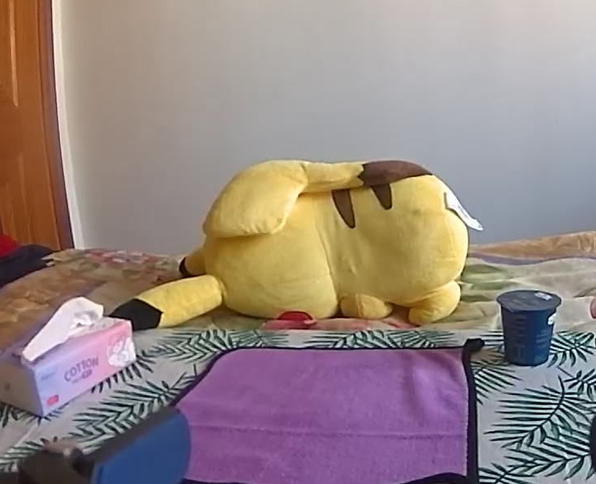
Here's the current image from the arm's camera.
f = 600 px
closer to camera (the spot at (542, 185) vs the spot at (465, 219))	the spot at (465, 219)
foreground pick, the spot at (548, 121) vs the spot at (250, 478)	the spot at (250, 478)
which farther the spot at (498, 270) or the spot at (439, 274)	the spot at (498, 270)
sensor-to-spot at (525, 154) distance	1700 millimeters
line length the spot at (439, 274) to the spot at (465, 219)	89 millimeters
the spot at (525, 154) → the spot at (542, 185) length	108 millimeters
